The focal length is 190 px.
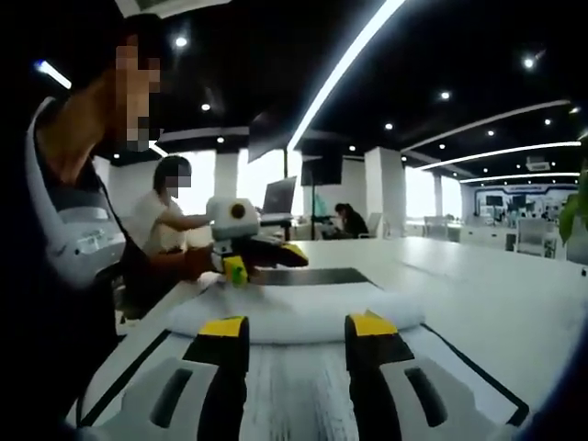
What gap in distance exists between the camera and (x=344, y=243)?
34.35 inches

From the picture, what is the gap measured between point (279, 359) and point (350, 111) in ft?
12.734

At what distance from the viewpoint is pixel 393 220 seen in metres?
4.328

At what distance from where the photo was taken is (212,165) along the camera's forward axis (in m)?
4.434

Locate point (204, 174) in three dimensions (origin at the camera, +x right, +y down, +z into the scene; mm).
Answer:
(-2332, -1334, 4405)

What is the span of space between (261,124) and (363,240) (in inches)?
39.76

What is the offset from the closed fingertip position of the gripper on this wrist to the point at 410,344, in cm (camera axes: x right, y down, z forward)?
(10.9, 7.0, 2.5)

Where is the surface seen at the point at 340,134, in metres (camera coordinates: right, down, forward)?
(1.004, -2.130, 4.065)

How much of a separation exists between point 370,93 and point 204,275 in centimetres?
339.7

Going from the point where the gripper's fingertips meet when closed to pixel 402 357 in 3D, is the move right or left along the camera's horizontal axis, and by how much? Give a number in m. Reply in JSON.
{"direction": "right", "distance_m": 0.033}

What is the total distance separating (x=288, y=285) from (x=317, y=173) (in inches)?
79.49

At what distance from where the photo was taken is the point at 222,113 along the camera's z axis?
3.092 m

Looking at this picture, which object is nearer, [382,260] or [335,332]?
[335,332]

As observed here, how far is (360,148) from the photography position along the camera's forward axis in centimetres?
464.6

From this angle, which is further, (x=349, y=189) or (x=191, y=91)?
(x=349, y=189)

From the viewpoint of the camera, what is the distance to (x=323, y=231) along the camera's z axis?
2388mm

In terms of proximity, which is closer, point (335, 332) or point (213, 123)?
point (335, 332)

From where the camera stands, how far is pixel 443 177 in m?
4.705

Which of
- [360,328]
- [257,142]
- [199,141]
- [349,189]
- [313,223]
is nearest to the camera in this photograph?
[360,328]

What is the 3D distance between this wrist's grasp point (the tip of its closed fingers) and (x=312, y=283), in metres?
0.252

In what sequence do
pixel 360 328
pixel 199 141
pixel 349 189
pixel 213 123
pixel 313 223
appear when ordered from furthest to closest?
pixel 349 189, pixel 199 141, pixel 213 123, pixel 313 223, pixel 360 328

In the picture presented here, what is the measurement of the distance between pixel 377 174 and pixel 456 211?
10.313 feet

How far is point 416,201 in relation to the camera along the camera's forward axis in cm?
471.3

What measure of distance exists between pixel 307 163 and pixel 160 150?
13.296ft

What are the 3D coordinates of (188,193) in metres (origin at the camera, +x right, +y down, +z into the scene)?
(-2.738, -0.850, 4.355)

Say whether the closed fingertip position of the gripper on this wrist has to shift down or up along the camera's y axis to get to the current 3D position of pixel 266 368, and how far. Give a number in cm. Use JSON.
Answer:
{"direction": "down", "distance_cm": 7.0}

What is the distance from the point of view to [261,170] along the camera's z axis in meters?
4.628
